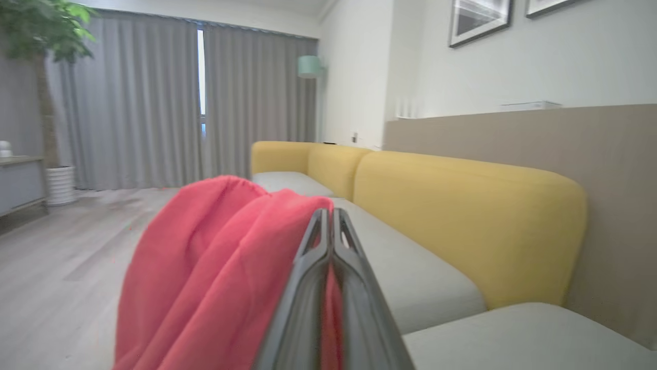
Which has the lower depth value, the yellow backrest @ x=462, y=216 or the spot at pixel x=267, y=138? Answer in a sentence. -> For the yellow backrest @ x=462, y=216 versus the spot at pixel x=267, y=138, closer to the camera is the yellow backrest @ x=462, y=216.
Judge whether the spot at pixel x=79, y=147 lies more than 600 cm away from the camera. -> no
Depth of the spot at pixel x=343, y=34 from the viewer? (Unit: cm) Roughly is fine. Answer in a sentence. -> Looking through the camera, the spot at pixel x=343, y=34 is about 259 cm away.
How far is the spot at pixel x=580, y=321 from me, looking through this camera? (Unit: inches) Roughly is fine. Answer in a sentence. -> The range from the camera to the spot at pixel x=580, y=321 is 22 in.
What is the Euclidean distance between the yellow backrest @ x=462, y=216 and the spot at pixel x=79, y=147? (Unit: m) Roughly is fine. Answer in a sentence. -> The real-world distance between the yellow backrest @ x=462, y=216 and the spot at pixel x=79, y=147 is approximately 3.92 m.
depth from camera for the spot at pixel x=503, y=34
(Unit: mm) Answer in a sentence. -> The spot at pixel x=503, y=34 sits 1282 mm from the camera.
